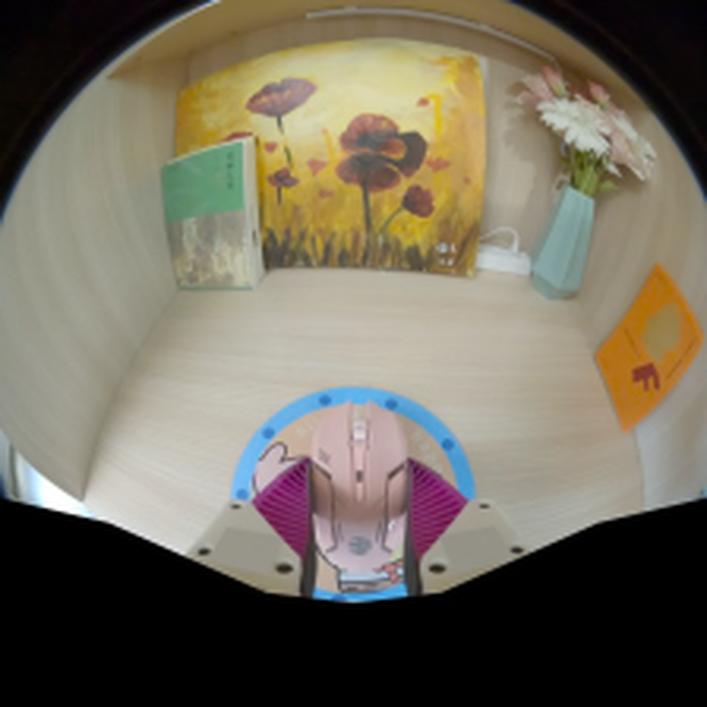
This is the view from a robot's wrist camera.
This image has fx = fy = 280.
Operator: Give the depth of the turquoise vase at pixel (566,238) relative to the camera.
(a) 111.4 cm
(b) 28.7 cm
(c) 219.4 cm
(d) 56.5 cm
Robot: b
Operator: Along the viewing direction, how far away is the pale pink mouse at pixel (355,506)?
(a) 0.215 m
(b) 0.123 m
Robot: b
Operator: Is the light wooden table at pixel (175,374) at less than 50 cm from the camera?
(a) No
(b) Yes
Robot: b
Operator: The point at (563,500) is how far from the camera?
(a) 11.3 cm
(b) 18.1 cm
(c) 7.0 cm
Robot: b
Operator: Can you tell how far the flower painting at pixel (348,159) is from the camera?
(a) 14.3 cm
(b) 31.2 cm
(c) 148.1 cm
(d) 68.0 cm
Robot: b
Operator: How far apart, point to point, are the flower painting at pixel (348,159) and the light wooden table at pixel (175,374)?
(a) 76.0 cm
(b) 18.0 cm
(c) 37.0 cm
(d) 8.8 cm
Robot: c
